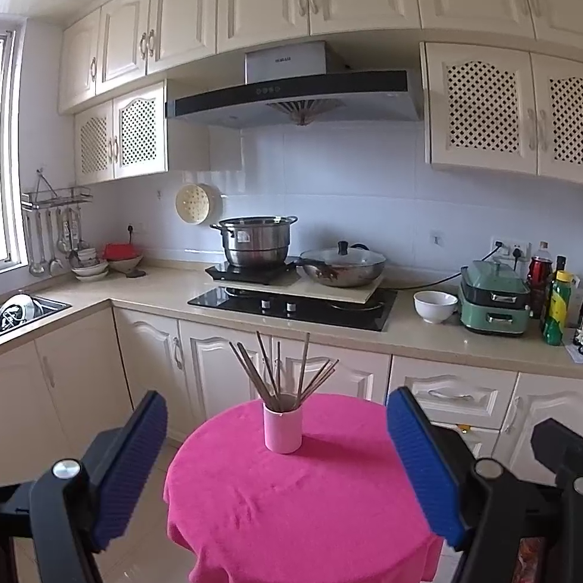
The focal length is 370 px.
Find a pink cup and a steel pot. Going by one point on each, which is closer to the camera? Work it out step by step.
Pink cup: pixel (283, 427), depth ≈ 71.7 cm
Steel pot: pixel (253, 242), depth ≈ 139.2 cm
Comparison: 71.7 < 139.2
Closer: pink cup
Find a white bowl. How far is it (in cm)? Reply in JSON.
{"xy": [432, 306], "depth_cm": 113.0}
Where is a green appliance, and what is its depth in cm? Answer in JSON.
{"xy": [495, 298], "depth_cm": 97.2}
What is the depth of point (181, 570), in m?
1.04
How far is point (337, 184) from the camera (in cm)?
155.4
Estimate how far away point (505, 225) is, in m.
1.27
